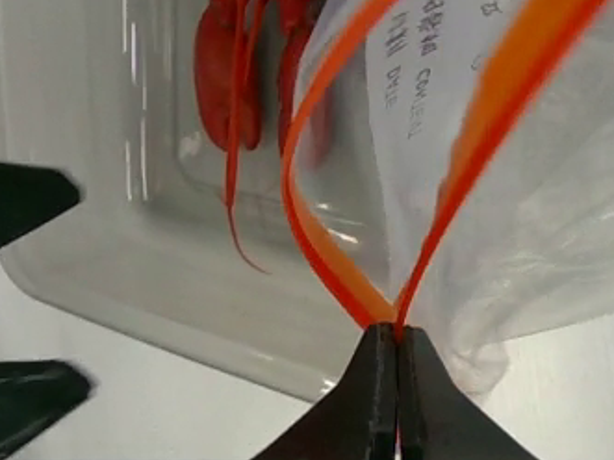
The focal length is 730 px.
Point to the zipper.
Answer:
[533, 63]

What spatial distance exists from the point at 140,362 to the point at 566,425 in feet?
1.062

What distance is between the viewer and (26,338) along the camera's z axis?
2.095ft

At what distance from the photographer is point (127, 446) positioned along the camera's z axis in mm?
592

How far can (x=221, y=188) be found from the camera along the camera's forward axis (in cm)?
47.6

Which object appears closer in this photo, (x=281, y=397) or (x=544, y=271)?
(x=544, y=271)

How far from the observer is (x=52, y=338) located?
0.617m

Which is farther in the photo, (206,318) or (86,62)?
(86,62)

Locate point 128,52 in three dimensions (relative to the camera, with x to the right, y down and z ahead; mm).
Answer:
(-113, -114, 490)

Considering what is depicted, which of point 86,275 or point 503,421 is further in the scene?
point 86,275

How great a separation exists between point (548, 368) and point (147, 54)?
12.46 inches

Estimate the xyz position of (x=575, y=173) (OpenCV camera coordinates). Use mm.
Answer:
(122, -26, 318)

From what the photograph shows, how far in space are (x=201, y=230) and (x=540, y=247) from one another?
0.237 m

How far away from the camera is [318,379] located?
34.6cm

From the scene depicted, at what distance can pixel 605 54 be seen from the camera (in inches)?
11.90

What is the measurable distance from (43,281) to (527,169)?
29.3cm

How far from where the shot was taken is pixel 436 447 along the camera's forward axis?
0.082 meters

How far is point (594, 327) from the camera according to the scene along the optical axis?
1.159 feet
